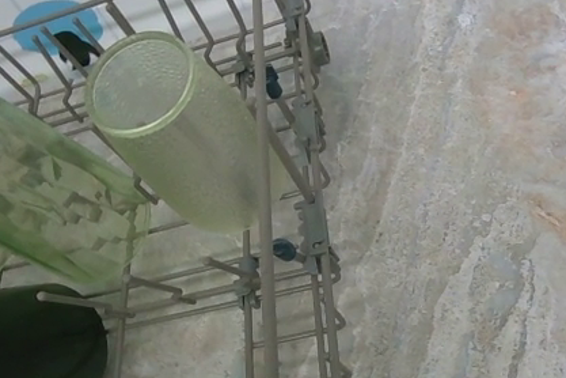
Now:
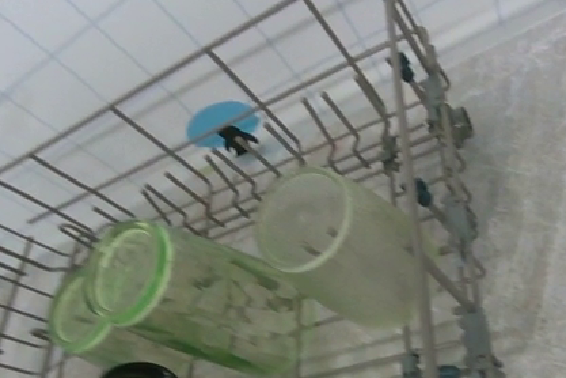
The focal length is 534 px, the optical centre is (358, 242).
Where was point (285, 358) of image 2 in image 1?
[114, 262]
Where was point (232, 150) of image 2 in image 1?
[70, 61]
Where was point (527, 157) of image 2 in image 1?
[378, 88]
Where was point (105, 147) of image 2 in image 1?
out of view
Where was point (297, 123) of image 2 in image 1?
hidden
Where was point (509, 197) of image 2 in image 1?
[358, 123]
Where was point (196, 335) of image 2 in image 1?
[5, 213]
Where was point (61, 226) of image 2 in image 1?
out of view
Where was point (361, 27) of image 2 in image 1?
out of view
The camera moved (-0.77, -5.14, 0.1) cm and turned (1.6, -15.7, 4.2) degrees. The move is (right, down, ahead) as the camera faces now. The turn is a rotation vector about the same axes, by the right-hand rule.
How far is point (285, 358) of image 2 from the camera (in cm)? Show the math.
In image 1: (114, 262)
Lens distortion: small
With the camera's turn undone = (114, 262) rotated by (-1.6, 15.7, -4.2) degrees = (277, 286)
Disparity in y = 286 − 358 = -72 px
Pixels from centre = 286 − 242 = 44 px
Depth = (focal length × move down − pixels from centre × move ahead) / disparity = (534 × (-5.14) − 44 × 0.1) / (-72) = (-2744.76 − 4.4) / (-72) = -2749.16 / (-72) = 38.2 cm
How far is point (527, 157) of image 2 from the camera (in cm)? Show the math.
In image 1: (378, 88)
Lens distortion: small
With the camera's turn undone = (378, 88) rotated by (-1.6, 15.7, -4.2) degrees = (517, 91)
Disparity in y = 91 − 157 = -66 px
Pixels from centre = 91 − 242 = -151 px
Depth = (focal length × move down − pixels from centre × move ahead) / disparity = (534 × (-5.14) − (-151) × 0.1) / (-66) = (-2744.76 − (-15.1)) / (-66) = -2729.66 / (-66) = 41.4 cm
